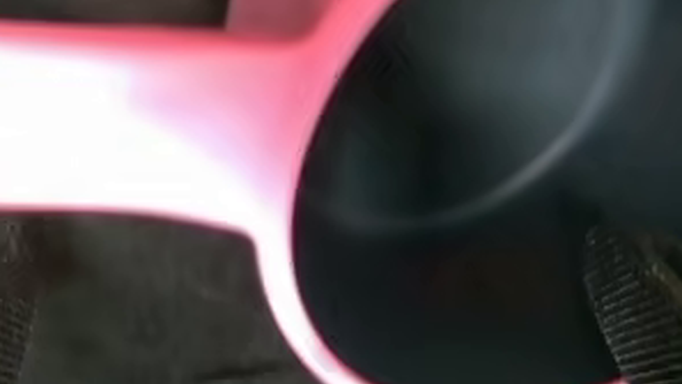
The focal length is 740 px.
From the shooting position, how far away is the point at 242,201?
7.9 cm

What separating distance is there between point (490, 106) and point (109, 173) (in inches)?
3.56

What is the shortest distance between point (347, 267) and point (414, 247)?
0.065 feet

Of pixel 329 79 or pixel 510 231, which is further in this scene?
pixel 510 231

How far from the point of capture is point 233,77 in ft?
0.238

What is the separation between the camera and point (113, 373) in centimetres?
15.4

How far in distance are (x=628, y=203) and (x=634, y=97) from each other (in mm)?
20

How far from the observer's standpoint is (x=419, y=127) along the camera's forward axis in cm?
14.4

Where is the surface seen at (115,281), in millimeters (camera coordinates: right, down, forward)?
(-45, 18, 143)

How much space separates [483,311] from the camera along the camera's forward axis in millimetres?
135

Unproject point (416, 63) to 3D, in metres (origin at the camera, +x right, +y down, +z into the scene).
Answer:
(0.013, -0.023, 0.138)

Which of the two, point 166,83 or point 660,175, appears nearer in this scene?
point 166,83

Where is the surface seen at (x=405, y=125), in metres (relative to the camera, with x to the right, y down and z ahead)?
(0.011, -0.012, 0.143)

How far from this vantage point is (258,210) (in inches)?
3.15

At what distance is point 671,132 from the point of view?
13.8 centimetres

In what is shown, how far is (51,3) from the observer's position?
4.49 inches

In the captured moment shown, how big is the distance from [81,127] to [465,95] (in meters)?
0.089

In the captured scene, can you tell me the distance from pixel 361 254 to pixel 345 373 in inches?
1.78

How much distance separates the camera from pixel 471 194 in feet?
0.502

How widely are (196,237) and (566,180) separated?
0.073m
